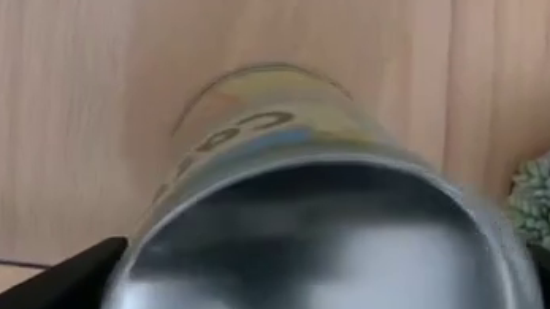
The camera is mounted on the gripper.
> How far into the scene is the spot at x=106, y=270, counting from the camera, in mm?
91 millimeters
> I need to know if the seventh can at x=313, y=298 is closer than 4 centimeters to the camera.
No
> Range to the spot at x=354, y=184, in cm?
8.2 centimeters
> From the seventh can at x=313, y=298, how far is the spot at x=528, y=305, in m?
0.034 meters
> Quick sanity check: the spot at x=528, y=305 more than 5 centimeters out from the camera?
Yes
